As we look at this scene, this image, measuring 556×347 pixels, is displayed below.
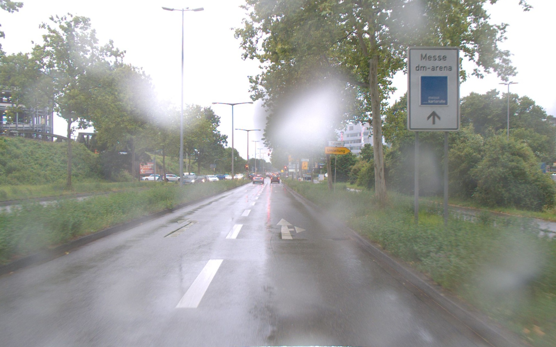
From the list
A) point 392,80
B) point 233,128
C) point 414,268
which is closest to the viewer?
point 414,268

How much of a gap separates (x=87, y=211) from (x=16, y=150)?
50.1 meters

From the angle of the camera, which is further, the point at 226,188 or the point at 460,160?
the point at 226,188

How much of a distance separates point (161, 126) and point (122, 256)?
38.8 m

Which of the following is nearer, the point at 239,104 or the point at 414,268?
the point at 414,268

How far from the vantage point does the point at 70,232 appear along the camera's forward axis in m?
9.52

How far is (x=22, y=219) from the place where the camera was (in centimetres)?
801

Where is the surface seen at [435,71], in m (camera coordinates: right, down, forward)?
(3.34, -2.06, 10.02)

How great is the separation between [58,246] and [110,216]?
3.37 metres

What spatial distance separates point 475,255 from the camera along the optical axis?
5.79 m

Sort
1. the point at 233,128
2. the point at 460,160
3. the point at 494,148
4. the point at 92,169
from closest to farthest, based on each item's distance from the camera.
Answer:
the point at 494,148 → the point at 460,160 → the point at 233,128 → the point at 92,169

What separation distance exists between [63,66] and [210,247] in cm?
2927

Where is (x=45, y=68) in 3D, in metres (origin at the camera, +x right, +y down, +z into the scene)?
(-14.90, -6.45, 30.54)

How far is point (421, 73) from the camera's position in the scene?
10020 millimetres

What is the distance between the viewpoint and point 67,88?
98.8 feet

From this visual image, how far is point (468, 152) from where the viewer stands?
24.7 m

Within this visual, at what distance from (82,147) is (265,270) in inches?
3058

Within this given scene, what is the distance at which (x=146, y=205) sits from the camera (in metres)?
15.5

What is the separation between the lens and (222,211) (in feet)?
60.4

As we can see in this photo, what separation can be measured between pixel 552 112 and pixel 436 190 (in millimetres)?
23874

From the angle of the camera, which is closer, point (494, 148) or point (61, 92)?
point (494, 148)

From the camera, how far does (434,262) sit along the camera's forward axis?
21.5 ft

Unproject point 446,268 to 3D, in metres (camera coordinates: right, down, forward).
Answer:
(2.12, 1.14, 5.98)
